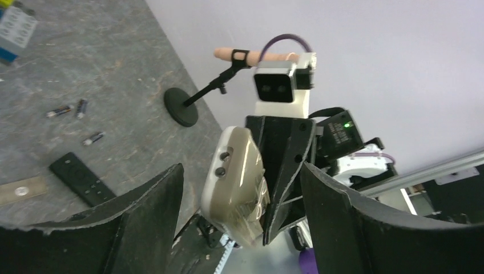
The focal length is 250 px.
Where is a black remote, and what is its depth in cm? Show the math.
Position in the image: (68, 168)
Edges: (73, 190), (91, 172)
Apparent span = sqrt((91 - 73)^2 + (190 - 172)^2) = 25 px
True span ≈ 3.5 cm
Depth = focal length * true span / apparent span = 250 * 3.5 / 25 = 35.0 cm
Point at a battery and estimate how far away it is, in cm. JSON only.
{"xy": [63, 109], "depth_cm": 38.2}
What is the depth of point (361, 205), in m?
0.085
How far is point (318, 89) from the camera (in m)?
0.769
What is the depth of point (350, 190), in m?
0.100
